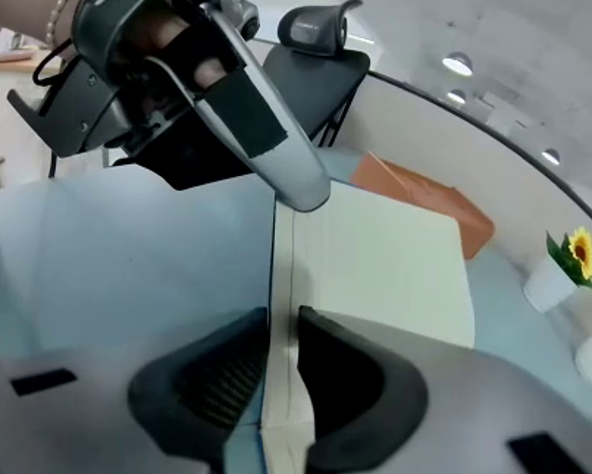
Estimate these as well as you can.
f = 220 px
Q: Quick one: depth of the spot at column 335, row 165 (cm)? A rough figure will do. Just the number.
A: 47
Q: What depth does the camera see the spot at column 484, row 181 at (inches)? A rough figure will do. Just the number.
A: 19
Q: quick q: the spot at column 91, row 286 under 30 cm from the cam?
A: yes
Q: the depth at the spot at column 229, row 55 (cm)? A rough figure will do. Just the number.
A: 6
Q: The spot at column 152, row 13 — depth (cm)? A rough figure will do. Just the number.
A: 5
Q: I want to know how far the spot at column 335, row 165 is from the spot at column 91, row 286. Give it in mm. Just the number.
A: 461
